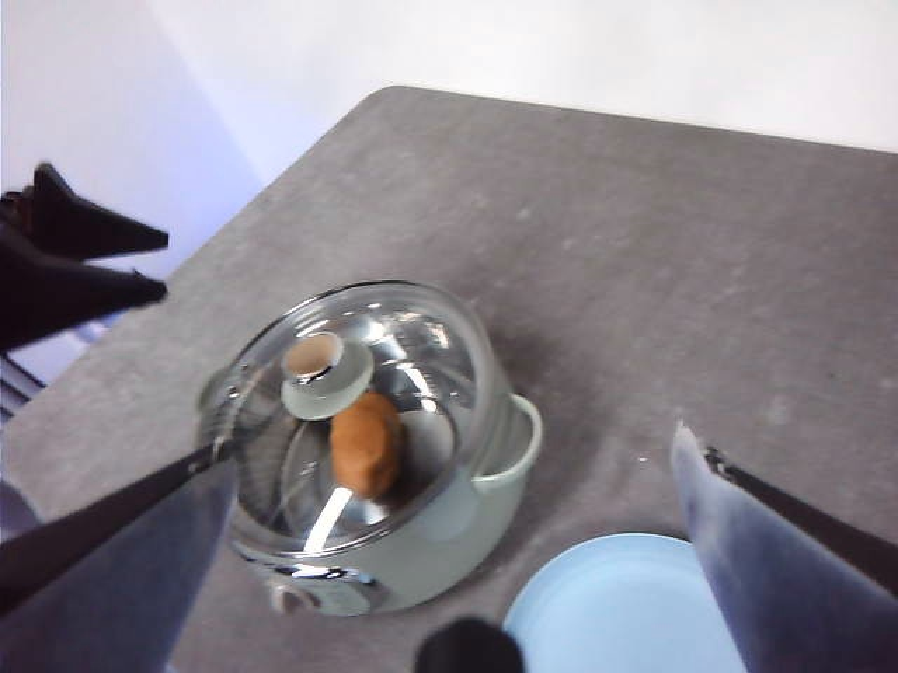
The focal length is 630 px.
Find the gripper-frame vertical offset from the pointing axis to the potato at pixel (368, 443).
Down by 18.0cm.

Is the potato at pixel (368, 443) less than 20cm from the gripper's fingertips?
No.

